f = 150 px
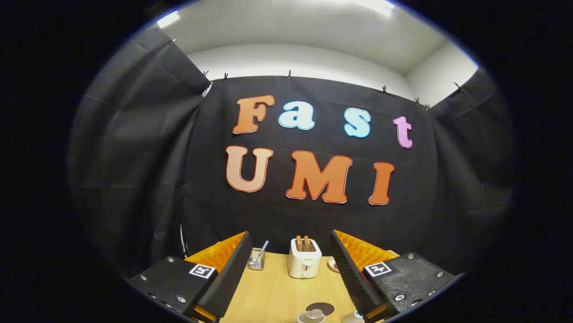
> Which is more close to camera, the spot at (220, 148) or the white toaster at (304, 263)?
the white toaster at (304, 263)
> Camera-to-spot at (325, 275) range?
46.9cm
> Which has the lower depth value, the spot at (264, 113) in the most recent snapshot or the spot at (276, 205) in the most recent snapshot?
the spot at (276, 205) in the most recent snapshot
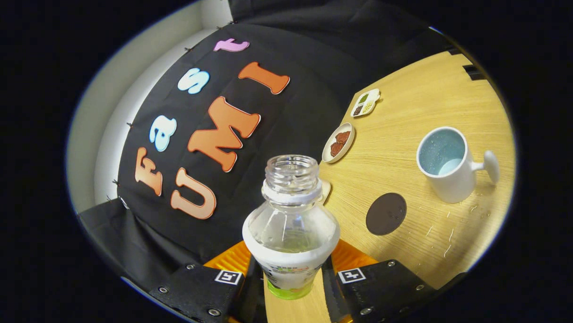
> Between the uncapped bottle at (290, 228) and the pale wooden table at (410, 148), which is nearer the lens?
the uncapped bottle
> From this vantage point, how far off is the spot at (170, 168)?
66.6cm
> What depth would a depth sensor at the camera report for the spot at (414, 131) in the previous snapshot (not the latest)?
84.1cm
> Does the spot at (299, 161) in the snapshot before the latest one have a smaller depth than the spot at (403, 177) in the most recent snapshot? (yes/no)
no
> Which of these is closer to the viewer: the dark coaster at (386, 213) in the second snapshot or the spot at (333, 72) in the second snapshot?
the dark coaster at (386, 213) in the second snapshot
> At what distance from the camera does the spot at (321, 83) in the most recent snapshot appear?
74.1cm
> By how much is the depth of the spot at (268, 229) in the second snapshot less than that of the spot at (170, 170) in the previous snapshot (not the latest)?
65.3cm
